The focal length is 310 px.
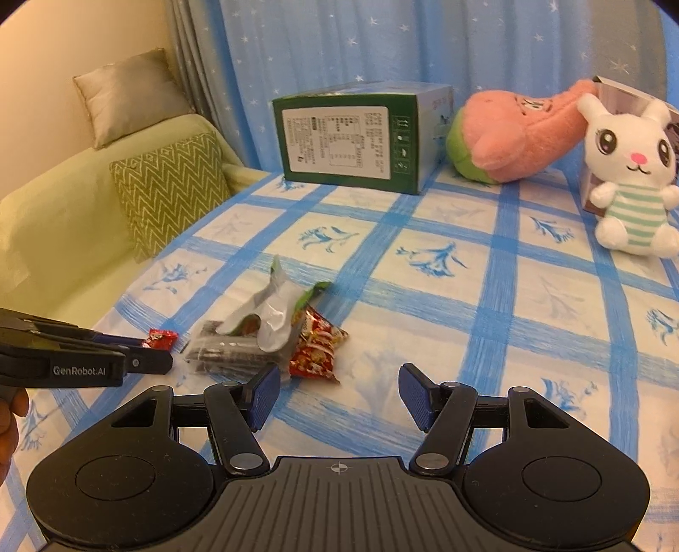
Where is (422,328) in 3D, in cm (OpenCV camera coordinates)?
(6.0, 2.4, 21.9)

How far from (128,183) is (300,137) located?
77.2cm

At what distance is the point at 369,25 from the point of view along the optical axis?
1.748 ft

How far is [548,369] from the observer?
0.576 feet

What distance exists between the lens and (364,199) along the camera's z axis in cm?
37.2

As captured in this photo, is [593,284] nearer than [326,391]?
No

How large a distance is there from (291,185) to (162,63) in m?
1.215

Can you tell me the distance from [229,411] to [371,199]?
332 mm

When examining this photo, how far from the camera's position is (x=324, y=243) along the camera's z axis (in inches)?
12.16

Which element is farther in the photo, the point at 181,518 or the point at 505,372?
the point at 505,372

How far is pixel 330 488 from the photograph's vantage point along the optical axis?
50mm

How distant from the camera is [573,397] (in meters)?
0.156

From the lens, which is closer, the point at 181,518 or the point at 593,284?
the point at 181,518

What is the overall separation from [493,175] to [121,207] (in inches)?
43.55

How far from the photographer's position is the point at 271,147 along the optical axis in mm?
1094

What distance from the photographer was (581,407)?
0.150m

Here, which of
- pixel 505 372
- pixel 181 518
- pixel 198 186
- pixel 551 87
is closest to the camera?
pixel 181 518

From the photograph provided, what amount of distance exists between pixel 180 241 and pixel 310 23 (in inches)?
29.71

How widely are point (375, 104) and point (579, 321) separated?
0.304m

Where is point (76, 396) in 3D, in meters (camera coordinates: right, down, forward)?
(-0.227, 0.089, 0.197)

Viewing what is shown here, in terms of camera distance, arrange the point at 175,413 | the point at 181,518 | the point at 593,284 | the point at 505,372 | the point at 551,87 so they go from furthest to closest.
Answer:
the point at 551,87 → the point at 593,284 → the point at 505,372 → the point at 175,413 → the point at 181,518

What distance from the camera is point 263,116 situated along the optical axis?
3.321 feet

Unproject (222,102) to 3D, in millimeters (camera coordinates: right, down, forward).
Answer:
(-456, -756, 1037)
